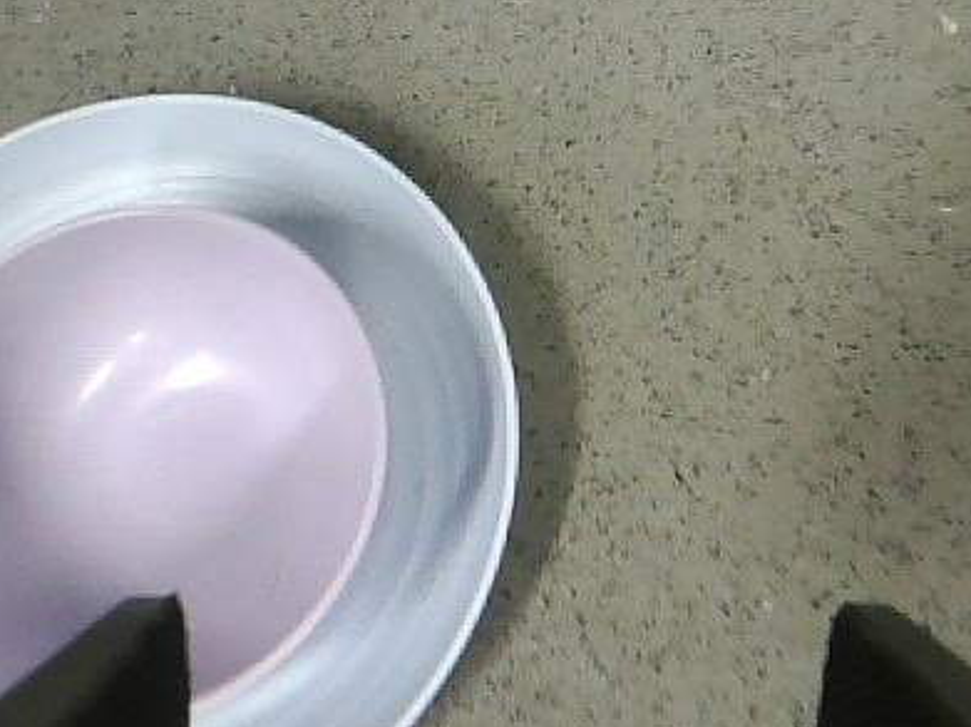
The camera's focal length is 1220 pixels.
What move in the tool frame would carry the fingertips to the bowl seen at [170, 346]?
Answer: Left: 3.9 in, down: 1.9 in, forward: 9.4 in
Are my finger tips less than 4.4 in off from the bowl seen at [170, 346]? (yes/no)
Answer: No
